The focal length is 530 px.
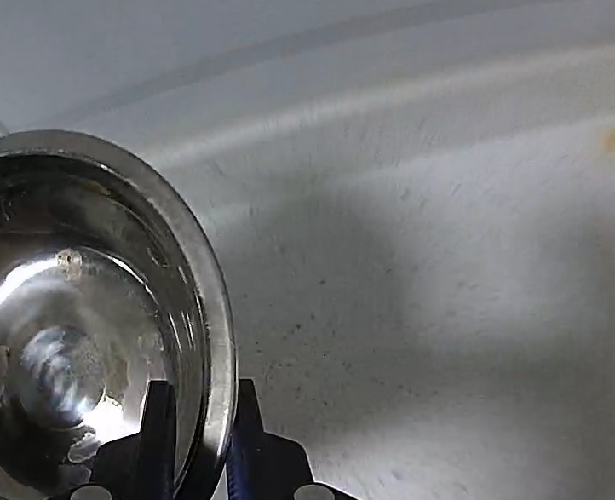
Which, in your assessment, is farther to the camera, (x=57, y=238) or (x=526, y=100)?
(x=526, y=100)

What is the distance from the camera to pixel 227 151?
0.296 meters

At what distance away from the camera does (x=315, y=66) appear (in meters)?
0.273

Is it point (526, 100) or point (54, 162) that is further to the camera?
point (526, 100)

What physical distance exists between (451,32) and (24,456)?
0.943 feet

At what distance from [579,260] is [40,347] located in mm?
254

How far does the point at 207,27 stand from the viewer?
23.7cm

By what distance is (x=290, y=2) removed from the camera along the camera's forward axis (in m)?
0.237

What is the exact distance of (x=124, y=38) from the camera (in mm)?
230

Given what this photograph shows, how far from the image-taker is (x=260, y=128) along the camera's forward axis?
292 mm

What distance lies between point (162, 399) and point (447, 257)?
189 millimetres

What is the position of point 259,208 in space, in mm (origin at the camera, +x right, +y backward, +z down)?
(-27, -293, -23)

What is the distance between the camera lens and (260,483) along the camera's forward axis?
0.085 meters

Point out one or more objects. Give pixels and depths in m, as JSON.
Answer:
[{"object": "speckled counter", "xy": [528, 330], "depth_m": 0.239}, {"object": "steel bowl", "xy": [51, 321], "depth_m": 0.156}]

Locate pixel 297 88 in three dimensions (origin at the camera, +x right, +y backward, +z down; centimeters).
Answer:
(-0.3, -28.0, -8.8)

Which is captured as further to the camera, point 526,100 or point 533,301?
point 526,100

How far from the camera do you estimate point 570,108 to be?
0.989 ft

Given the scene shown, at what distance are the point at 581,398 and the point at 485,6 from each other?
0.674 feet
